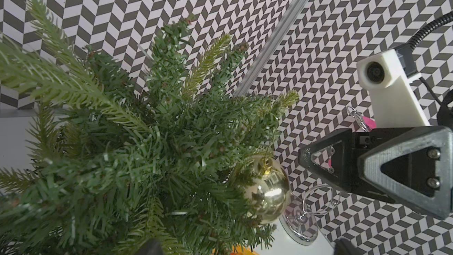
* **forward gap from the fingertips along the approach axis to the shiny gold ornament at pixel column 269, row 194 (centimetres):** 7.8
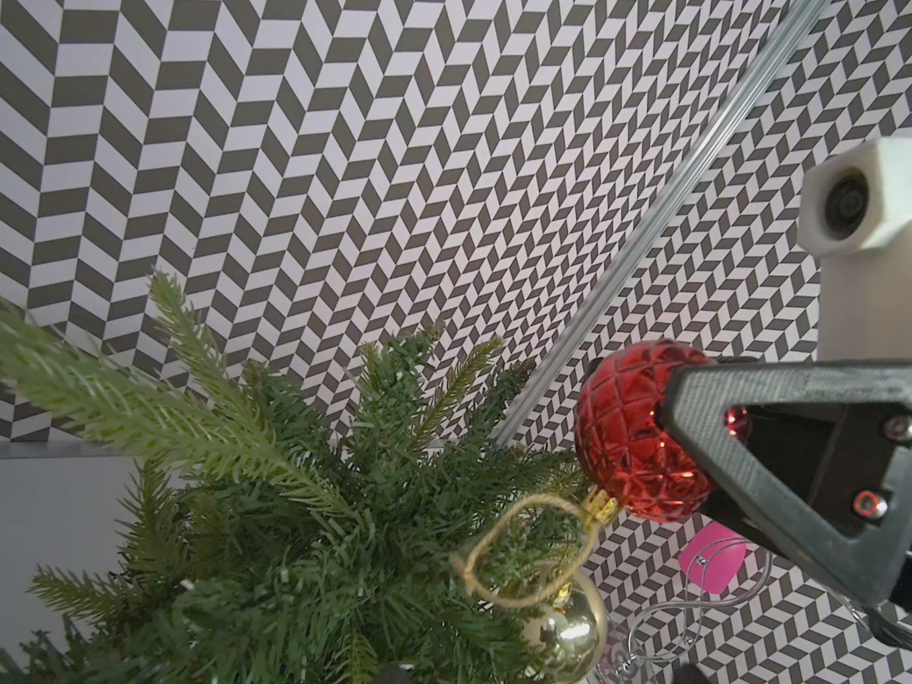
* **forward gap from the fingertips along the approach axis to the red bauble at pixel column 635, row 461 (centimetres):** 4.9
